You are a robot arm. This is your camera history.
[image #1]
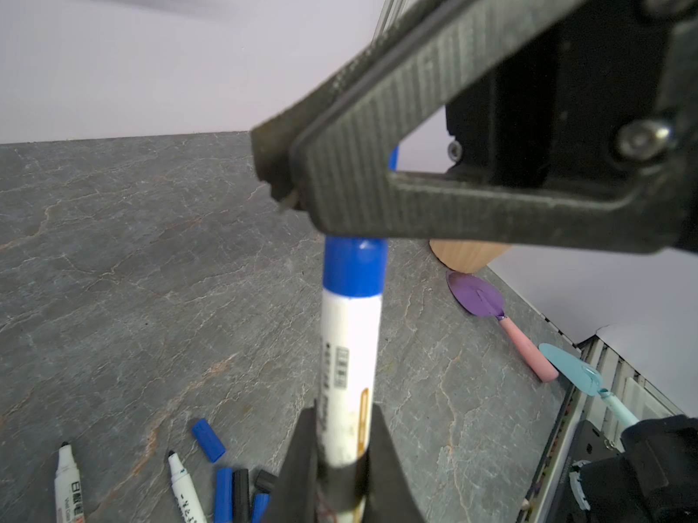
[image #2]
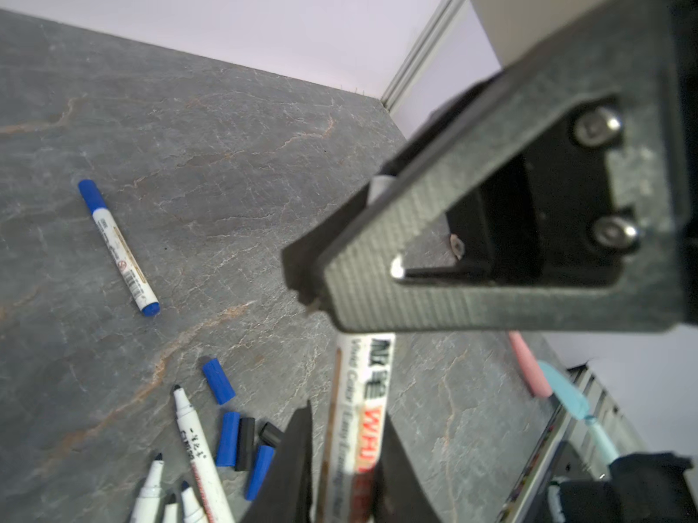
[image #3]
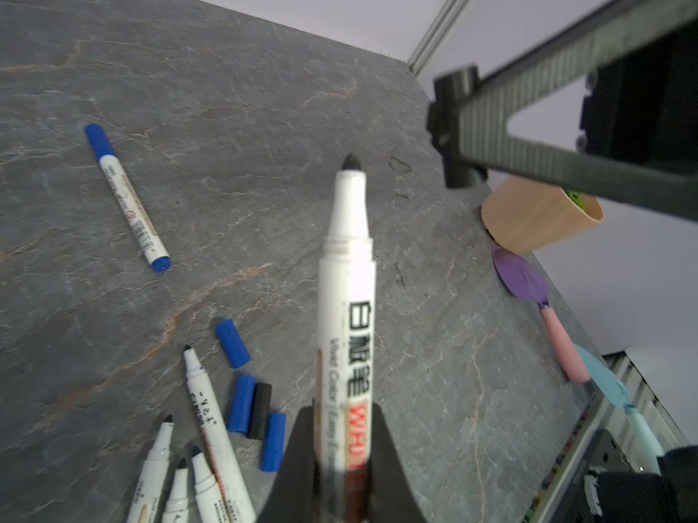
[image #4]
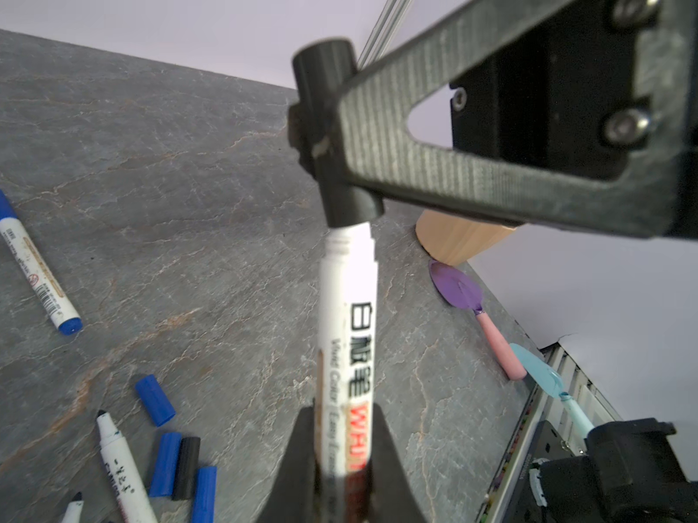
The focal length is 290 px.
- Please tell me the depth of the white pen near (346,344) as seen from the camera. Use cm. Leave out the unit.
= 6.6
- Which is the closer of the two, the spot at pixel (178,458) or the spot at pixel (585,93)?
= spot at pixel (585,93)
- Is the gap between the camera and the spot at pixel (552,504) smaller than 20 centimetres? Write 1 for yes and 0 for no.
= 0
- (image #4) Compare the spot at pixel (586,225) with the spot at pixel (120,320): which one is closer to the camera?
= spot at pixel (586,225)
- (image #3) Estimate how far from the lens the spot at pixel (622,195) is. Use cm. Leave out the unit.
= 8.7
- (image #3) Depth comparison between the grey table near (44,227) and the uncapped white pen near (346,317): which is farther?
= grey table
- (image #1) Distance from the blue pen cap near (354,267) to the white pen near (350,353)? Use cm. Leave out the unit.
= 1.7
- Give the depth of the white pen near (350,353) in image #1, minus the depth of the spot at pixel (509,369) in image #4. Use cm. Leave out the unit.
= -39.2
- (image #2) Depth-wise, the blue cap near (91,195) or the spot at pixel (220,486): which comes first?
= spot at pixel (220,486)
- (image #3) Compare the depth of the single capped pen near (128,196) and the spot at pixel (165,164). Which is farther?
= spot at pixel (165,164)
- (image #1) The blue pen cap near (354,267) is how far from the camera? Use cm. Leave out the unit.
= 5.6
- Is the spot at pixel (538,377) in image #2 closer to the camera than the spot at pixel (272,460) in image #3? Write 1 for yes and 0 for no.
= 0
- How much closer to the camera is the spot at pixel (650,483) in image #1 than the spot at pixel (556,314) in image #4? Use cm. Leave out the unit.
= 30.5
